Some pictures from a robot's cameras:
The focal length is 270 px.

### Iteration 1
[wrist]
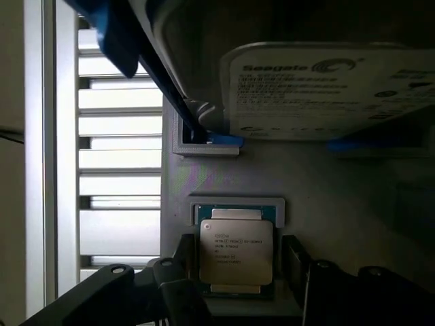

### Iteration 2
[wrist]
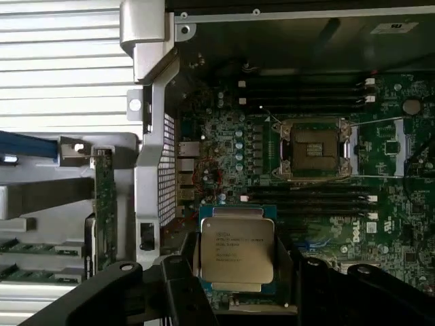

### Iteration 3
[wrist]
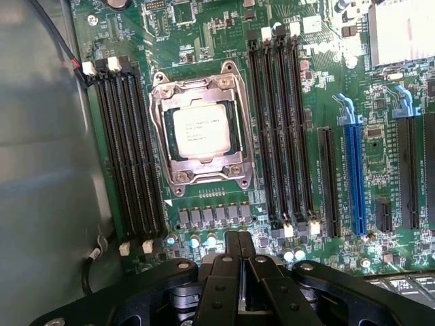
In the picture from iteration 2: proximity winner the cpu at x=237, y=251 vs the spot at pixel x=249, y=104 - The cpu at x=237, y=251
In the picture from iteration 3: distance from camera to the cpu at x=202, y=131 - 21.1cm
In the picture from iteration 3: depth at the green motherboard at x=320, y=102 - 20.9cm
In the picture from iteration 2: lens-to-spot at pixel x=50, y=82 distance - 37.2cm
